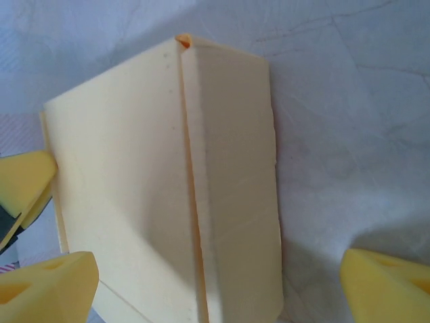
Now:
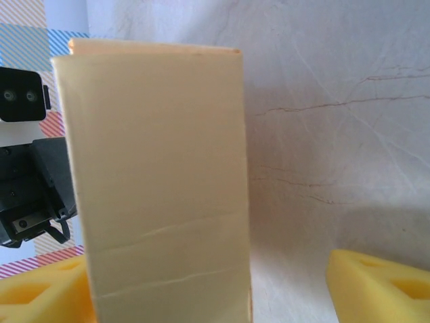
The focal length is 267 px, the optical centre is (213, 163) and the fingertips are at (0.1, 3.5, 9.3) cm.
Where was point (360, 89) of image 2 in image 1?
[252, 49]
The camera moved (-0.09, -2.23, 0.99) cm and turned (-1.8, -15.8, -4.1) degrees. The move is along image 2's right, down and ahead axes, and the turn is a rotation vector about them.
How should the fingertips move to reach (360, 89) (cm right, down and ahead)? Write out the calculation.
Same point in image 1: (252, 49)
Lens distortion: small
With the camera's turn undone = (252, 49) rotated by (1.8, 15.8, 4.1) degrees = (343, 34)
Parallax in y = 34 - 89 = -55 px
Pixels from centre = 34 - 163 = -129 px
Depth = (focal length * move down - pixels from centre * move ahead) / parallax = (267 * (-2.23) - (-129) * 0.99) / (-55) = (-595.41 - (-127.71)) / (-55) = -467.7 / (-55) = 8.5 cm
Right of the camera = (x - centre x) * depth / focal length = (360 - 213) * 8.5 / 267 = 4.7 cm
Down from the camera = (y - centre y) * depth / focal length = (89 - 163) * 8.5 / 267 = -2.4 cm
From the fingertips = (right, down, depth) - fingertips = (4.7, -2.4, 8.5) - (0.1, 3.5, 9.3) = (4.6, -5.9, -0.8) cm
Would the fingertips close on that exact spot? no
